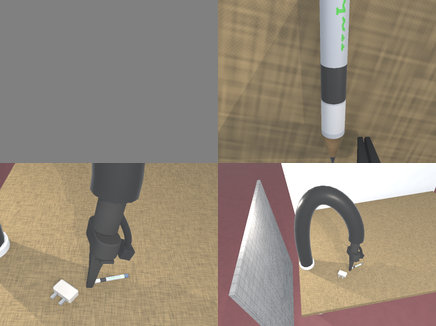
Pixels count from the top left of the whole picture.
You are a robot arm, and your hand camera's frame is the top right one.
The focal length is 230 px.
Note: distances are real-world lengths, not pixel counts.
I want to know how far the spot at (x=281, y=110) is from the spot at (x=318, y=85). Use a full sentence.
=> The distance from the spot at (x=281, y=110) to the spot at (x=318, y=85) is 0.016 metres.
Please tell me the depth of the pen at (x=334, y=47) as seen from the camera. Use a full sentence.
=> The pen at (x=334, y=47) lies at roughly 0.066 metres from the camera.
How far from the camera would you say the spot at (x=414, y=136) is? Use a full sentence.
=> The spot at (x=414, y=136) lies at roughly 0.095 metres from the camera.
